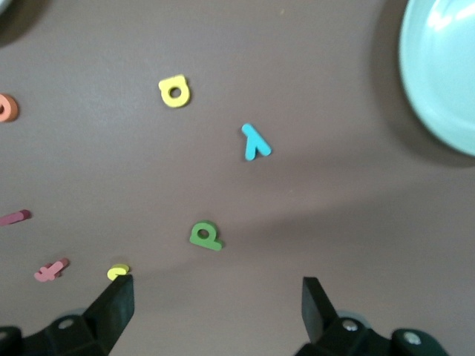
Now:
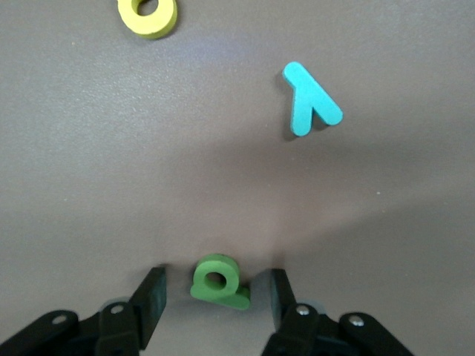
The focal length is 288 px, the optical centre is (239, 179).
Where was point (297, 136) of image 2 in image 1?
[248, 160]
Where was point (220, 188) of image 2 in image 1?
[207, 185]
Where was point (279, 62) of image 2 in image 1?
[240, 122]
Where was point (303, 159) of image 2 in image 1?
[251, 172]
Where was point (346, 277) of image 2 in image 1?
[273, 235]
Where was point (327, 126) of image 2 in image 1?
[263, 156]
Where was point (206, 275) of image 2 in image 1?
[198, 231]
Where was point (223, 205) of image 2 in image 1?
[209, 194]
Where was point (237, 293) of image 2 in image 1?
[215, 241]
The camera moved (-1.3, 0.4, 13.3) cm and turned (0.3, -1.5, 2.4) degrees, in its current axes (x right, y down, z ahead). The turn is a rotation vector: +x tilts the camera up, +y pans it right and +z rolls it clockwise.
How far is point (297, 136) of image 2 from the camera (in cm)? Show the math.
Match in image 1: (248, 160)
Lens distortion: small
Without the rotation = (248, 160) rotated by (-0.3, 1.5, -2.4) degrees = (255, 161)
Disparity in x = 255 − 297 = -42 px
Pixels from centre = 255 − 239 = 16 px
Depth = (focal length × move right − pixels from centre × move ahead) ÷ disparity = (288 × (-1.3) − 16 × 13.3) ÷ (-42) = (-374.4 − 212.8) ÷ (-42) = -587.2 ÷ (-42) = 14.0 cm
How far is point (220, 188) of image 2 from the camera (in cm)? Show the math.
Match in image 1: (207, 185)
Lens distortion: small
Without the rotation = (207, 185) rotated by (-0.3, 1.5, -2.4) degrees = (215, 188)
Disparity in x = 215 − 220 = -5 px, too small to triangulate
Estimated depth ≈ 14.6 cm
